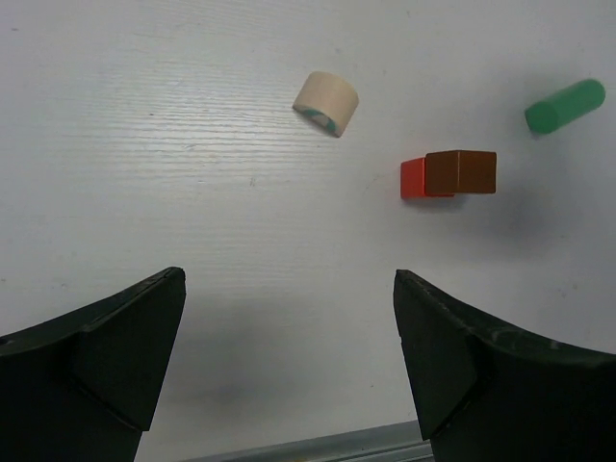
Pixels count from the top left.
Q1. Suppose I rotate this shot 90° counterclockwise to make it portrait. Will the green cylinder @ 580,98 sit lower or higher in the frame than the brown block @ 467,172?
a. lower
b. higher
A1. b.

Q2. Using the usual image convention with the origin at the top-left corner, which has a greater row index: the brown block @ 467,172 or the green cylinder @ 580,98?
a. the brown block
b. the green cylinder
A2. a.

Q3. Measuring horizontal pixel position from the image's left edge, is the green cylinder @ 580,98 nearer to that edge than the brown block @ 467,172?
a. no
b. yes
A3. a.

